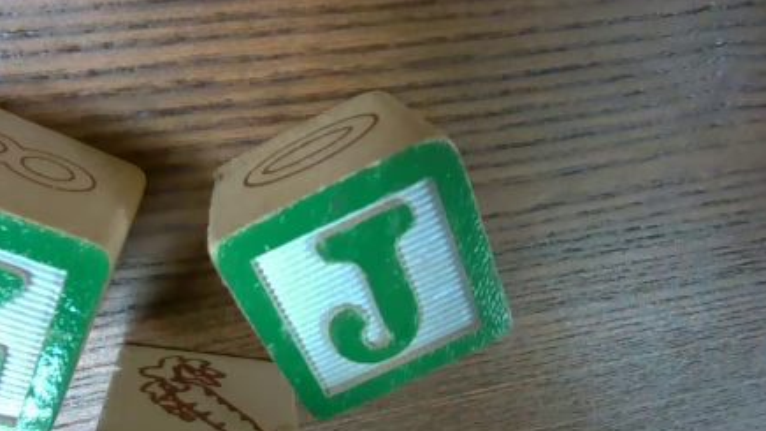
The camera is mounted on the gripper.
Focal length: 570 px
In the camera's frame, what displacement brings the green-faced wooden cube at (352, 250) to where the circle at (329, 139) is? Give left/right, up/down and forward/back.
0.3 cm left, 1.5 cm up, 0.9 cm forward
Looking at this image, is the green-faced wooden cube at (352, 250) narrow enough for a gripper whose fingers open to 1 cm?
Nope
